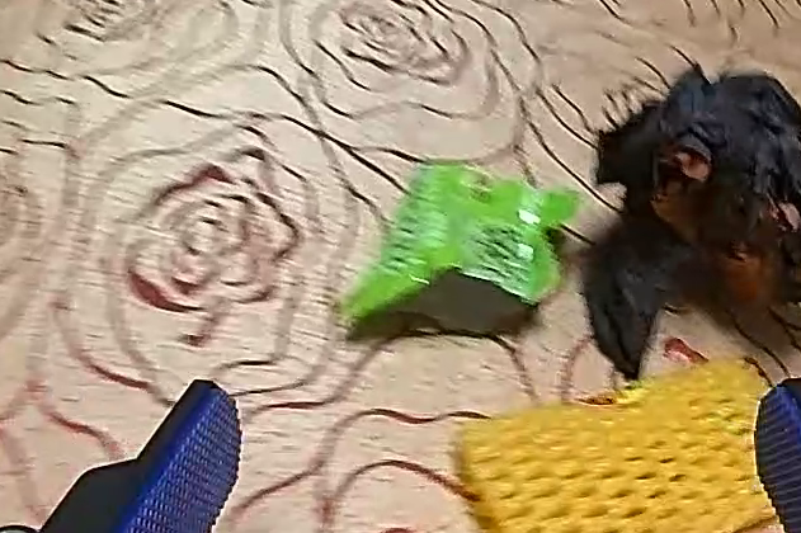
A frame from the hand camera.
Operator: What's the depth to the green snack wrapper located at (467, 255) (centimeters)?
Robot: Approx. 19.7 cm
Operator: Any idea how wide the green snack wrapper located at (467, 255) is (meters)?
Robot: Approx. 0.047 m
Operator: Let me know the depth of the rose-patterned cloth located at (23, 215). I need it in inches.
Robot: Approx. 8.9 in
